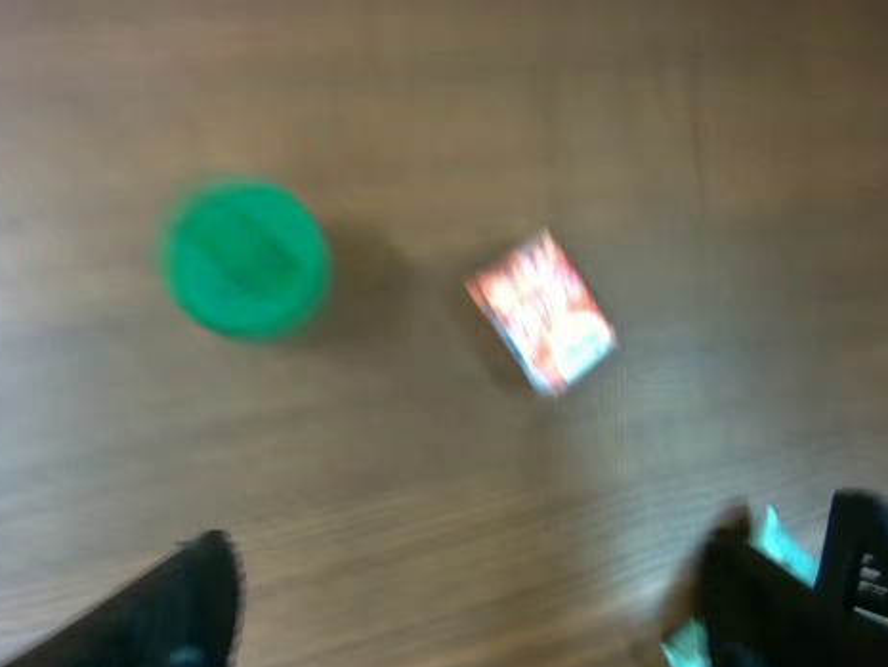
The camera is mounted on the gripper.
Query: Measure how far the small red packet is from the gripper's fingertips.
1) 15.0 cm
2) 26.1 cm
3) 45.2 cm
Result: 2
